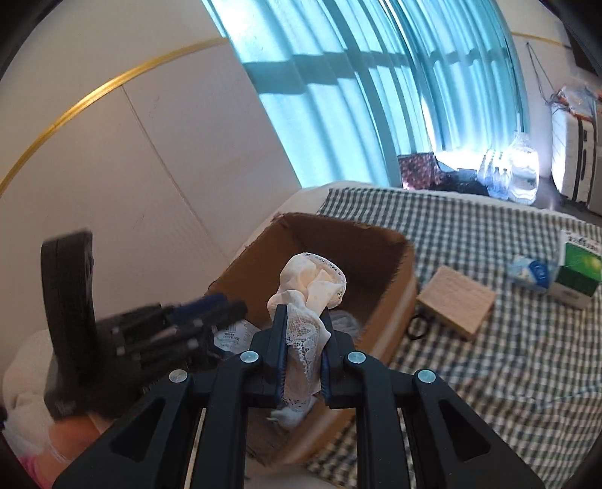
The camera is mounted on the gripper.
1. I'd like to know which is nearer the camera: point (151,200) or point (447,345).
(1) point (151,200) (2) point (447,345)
(2)
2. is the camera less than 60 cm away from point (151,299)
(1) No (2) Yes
(2)
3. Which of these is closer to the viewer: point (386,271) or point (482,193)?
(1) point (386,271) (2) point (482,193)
(1)
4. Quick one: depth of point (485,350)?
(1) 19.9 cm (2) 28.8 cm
(1)
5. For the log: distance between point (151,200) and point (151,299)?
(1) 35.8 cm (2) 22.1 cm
(2)
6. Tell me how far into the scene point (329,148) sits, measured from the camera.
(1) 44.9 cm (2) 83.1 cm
(2)
